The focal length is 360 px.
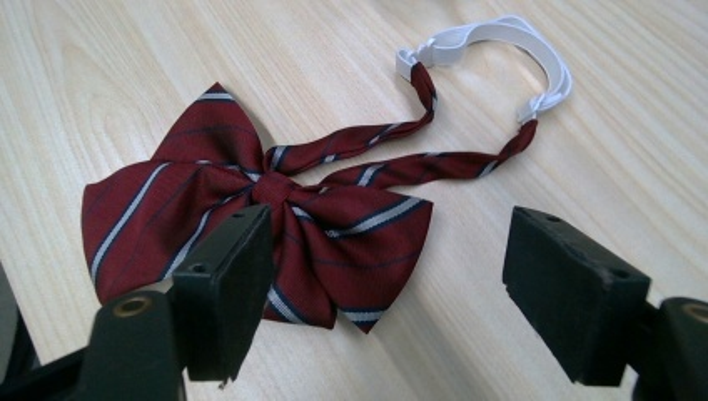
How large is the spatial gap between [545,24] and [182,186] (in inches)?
7.57

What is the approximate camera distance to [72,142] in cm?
17.8

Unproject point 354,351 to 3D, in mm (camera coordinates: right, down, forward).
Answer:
(1, 62, 147)

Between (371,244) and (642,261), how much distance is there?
11.6 centimetres

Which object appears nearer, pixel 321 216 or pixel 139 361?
pixel 139 361

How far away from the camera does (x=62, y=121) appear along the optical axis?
0.595ft

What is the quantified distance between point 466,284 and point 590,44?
0.138 m

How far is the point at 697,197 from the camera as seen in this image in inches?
6.26

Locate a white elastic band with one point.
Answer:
[510, 39]

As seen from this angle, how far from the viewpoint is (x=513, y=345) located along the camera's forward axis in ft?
0.478

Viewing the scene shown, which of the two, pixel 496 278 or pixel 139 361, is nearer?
pixel 139 361

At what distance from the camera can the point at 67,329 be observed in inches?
6.06

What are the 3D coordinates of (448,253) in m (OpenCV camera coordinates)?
(0.041, 0.023, 0.156)

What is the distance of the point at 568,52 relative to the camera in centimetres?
18.1

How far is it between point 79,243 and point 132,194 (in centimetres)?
3.9

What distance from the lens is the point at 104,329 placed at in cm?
5.6

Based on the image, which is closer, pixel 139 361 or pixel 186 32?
pixel 139 361

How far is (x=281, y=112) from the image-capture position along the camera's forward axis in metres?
0.177
